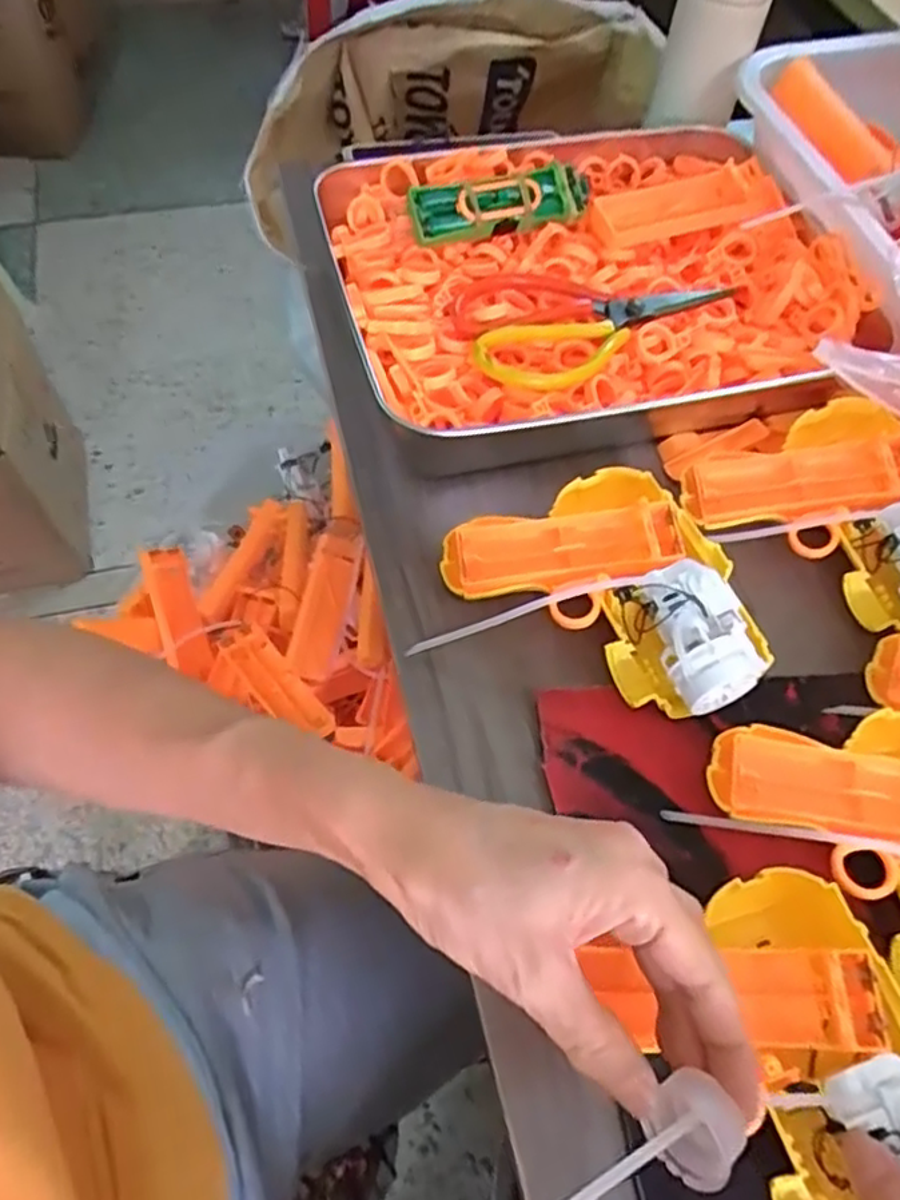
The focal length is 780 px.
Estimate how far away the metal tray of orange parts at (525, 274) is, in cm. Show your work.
Edges: (350, 313), (838, 242)
Physical span: about 29.6 cm
Apparent span = sqrt((838 - 350)^2 + (313 - 242)^2) = 493 px
Distance from the camera = focal length * physical span / apparent span = 780 * 29.6 / 493 = 46.8 cm
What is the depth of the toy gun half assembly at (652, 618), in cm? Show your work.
Edges: (445, 634), (762, 634)
Physical span: about 15.2 cm
Apparent span = 762 - 445 = 317 px
Distance from the camera = focal length * physical span / apparent span = 780 * 15.2 / 317 = 37.4 cm
